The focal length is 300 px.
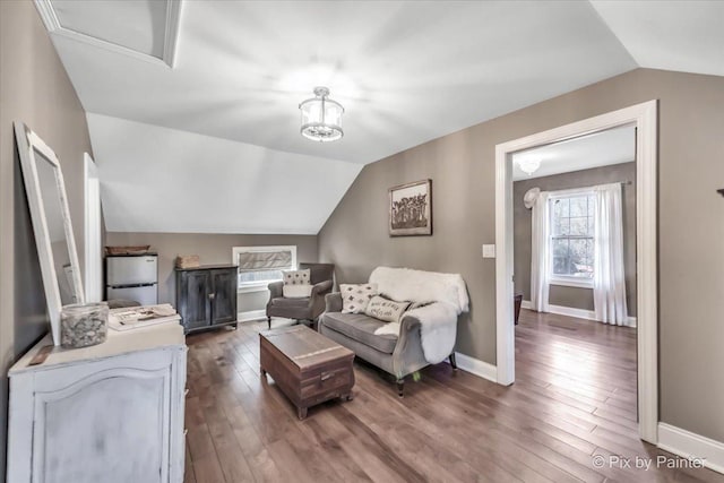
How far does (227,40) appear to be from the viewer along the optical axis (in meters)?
1.65

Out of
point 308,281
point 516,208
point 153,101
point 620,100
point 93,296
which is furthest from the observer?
point 516,208

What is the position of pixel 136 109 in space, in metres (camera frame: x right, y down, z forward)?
(-1.94, -1.14, 2.54)

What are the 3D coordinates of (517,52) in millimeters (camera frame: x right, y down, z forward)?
(929, -1128, 1766)

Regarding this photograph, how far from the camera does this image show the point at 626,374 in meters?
2.81

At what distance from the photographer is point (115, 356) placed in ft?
3.92

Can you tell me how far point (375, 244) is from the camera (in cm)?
423

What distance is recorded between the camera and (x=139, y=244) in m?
4.07

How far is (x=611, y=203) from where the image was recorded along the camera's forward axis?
4457mm

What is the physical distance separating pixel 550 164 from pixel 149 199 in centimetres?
568

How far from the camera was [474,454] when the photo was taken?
5.89 feet

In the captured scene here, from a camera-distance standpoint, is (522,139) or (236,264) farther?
(236,264)

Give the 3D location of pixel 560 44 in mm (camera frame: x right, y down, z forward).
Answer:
(1136, -1126, 1692)

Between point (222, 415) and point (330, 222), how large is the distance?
3.49 metres

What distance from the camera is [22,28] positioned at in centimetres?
124

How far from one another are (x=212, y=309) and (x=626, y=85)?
4872mm

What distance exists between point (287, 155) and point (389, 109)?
5.82ft

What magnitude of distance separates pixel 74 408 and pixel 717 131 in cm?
338

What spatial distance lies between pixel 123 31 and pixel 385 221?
304cm

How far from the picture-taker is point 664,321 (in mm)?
1837

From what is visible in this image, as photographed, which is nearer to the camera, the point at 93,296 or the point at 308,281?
the point at 93,296

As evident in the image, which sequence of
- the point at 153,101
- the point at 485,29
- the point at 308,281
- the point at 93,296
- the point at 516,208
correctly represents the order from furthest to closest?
the point at 516,208, the point at 308,281, the point at 93,296, the point at 153,101, the point at 485,29

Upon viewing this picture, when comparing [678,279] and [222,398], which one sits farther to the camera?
[222,398]
